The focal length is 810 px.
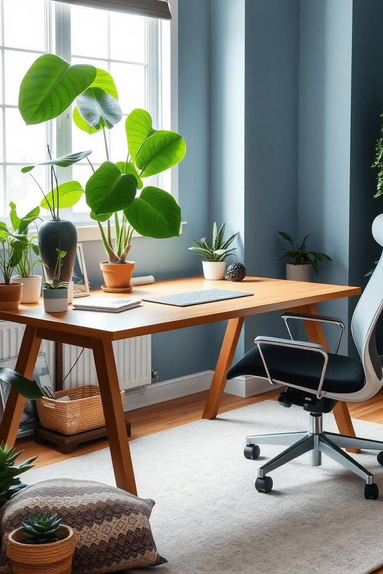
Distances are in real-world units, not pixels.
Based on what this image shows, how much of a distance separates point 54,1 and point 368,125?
1984 mm

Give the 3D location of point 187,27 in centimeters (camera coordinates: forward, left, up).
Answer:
(447, 2, 145)

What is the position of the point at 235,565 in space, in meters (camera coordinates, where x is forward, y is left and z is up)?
(2.54, -0.14, -0.85)

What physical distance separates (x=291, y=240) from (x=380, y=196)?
0.67m

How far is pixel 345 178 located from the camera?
4.67m

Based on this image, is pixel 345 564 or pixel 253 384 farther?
pixel 253 384

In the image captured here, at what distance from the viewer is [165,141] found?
3.72 metres

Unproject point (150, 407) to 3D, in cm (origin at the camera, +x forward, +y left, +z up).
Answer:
(441, 22, -64)

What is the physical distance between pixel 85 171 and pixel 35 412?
48.6 inches

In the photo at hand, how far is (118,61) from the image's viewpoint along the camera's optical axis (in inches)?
166

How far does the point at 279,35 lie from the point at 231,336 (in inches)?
71.4

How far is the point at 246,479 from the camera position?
129 inches

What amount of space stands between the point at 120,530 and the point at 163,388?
2.02m

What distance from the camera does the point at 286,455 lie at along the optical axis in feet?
10.5

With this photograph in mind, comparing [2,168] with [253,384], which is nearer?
[2,168]

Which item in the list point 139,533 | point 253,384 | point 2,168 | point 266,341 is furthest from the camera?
point 253,384

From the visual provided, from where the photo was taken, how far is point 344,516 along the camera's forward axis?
290 centimetres

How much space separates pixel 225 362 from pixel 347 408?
75cm

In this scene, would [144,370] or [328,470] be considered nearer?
[328,470]

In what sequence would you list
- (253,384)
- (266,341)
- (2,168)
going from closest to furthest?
1. (266,341)
2. (2,168)
3. (253,384)

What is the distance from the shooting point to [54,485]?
2645 mm

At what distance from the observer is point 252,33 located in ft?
14.6

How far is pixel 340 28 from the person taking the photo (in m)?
4.59
